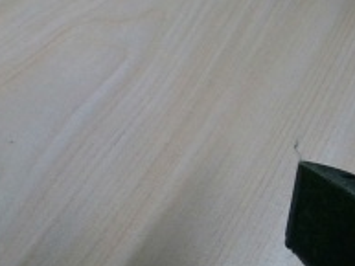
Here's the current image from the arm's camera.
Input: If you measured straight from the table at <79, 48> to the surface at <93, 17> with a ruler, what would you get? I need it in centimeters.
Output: around 1.9 cm
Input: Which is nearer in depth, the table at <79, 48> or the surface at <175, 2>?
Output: the table at <79, 48>
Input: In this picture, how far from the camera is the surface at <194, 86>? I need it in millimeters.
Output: around 170 mm
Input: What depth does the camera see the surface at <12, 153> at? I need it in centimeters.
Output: around 13.4 cm
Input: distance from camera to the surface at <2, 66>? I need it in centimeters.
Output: around 15.1 cm
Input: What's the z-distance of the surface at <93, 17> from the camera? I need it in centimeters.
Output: around 17.6 cm
